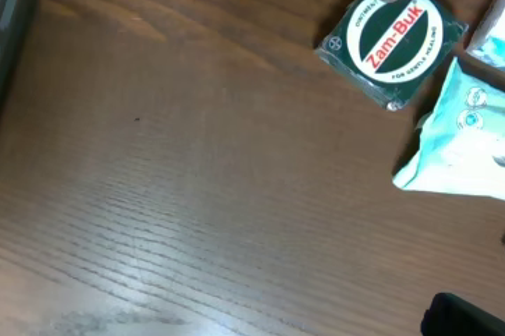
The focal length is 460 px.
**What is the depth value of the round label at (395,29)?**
10.4 inches

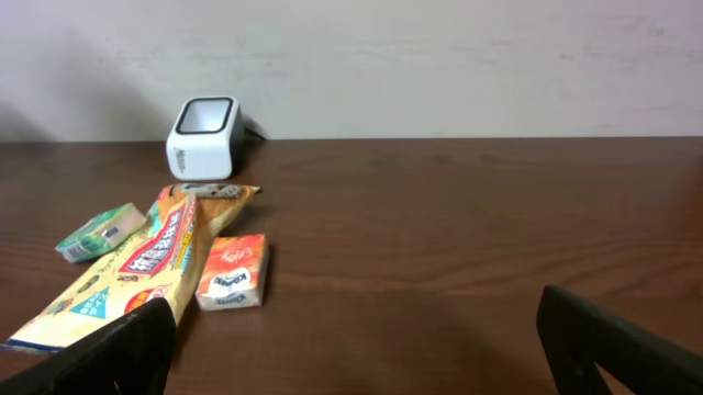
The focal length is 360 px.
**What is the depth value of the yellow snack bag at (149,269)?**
11.8 inches

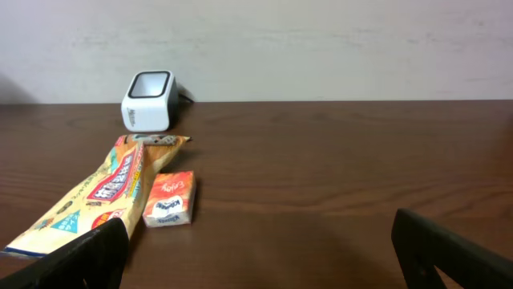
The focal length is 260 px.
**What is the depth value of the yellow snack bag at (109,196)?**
11.8 inches

